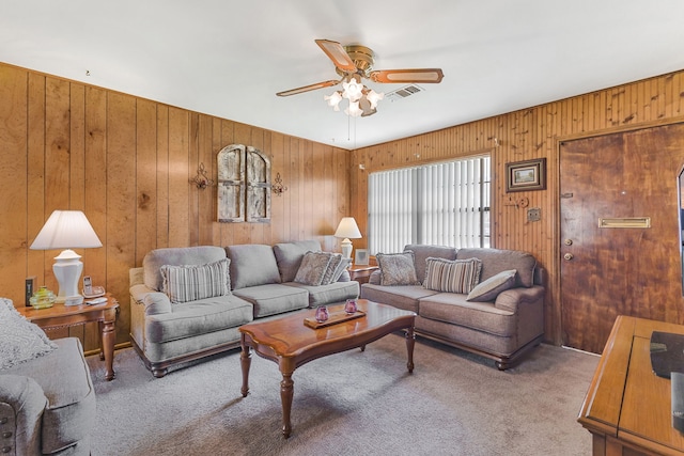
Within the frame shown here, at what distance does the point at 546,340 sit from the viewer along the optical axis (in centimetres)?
343

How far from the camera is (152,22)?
2.11 m

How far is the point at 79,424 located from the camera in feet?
4.62

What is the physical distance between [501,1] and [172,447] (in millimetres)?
3154

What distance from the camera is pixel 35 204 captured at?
281cm

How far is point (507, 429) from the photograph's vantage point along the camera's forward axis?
196cm

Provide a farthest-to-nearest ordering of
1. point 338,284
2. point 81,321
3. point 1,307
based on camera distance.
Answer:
point 338,284 → point 81,321 → point 1,307

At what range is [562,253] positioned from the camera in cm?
337

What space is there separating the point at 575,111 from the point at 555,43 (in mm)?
1269

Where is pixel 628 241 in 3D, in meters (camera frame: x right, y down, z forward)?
(2.63, 0.13, 2.97)

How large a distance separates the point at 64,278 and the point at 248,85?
7.42 ft

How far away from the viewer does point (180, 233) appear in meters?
3.66

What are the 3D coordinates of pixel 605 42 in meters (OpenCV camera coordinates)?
(1.87, -1.32, 2.30)

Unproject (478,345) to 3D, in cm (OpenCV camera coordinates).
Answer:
(123, 106, 292)

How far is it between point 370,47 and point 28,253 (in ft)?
10.9

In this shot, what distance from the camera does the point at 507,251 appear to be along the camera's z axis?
3.57 m

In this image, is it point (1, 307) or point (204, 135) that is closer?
point (1, 307)

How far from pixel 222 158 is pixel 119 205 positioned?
4.01 feet

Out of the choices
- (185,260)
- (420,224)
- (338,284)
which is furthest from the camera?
(420,224)

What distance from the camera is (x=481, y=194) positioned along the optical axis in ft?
13.3

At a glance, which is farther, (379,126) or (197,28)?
(379,126)

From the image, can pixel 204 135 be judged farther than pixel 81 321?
Yes

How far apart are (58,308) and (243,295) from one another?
1.44 m
